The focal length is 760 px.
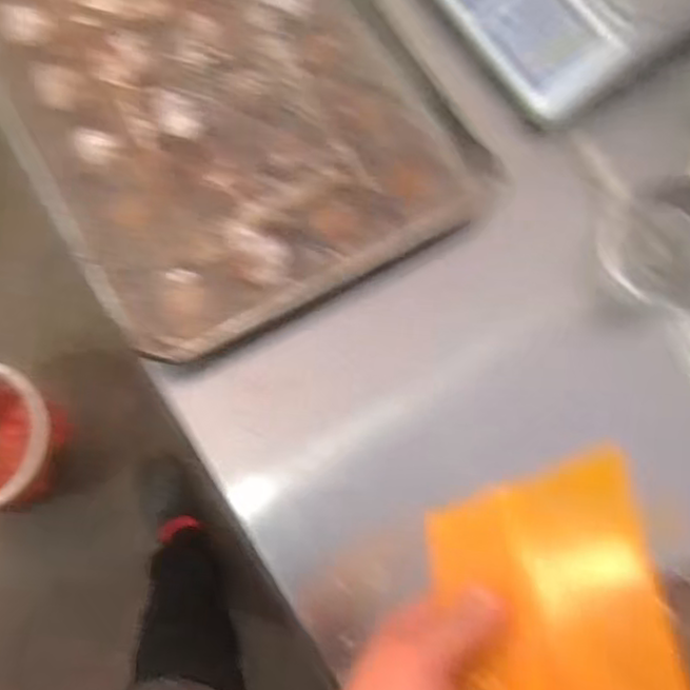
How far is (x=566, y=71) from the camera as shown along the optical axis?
80.0 centimetres

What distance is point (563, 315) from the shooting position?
80.2 cm

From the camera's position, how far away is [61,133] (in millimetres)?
765

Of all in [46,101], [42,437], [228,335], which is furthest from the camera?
[42,437]

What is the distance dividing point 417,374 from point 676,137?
34.6 cm

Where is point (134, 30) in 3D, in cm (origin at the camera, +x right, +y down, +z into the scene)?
(-23.6, -35.1, 82.3)

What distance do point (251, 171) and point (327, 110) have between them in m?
0.108

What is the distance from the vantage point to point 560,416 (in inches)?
32.13

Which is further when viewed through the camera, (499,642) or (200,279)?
(200,279)

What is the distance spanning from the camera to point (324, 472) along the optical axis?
76.7cm

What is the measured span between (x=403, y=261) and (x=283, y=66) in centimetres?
25.7

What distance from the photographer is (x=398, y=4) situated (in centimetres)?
84.7

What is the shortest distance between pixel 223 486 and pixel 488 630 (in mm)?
358

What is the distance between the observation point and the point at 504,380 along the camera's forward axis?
0.814m

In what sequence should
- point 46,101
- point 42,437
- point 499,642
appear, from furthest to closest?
point 42,437
point 46,101
point 499,642

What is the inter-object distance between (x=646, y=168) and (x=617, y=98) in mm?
95

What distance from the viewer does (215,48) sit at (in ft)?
2.719

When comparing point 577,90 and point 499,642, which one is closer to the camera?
point 499,642

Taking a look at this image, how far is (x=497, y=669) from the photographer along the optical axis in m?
0.388

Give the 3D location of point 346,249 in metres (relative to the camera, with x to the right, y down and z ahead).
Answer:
(-0.002, -0.096, 0.762)

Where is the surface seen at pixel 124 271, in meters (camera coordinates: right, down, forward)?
(-0.218, -0.073, 0.726)

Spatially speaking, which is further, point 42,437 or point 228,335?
point 42,437

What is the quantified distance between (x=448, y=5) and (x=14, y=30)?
1.543ft
